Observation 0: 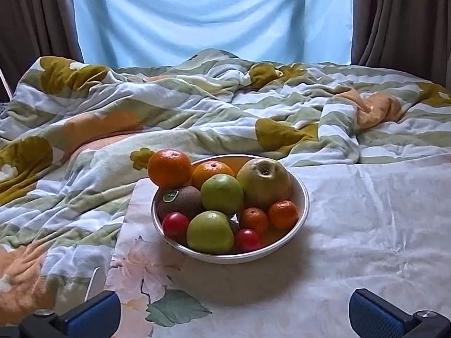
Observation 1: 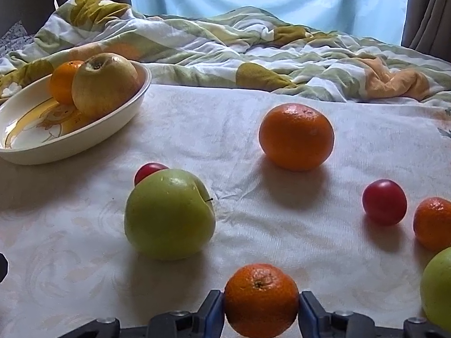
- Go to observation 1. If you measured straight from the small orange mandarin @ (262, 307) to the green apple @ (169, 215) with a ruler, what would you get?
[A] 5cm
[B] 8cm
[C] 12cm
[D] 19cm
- B
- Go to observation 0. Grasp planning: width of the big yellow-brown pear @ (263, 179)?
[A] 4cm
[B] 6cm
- B
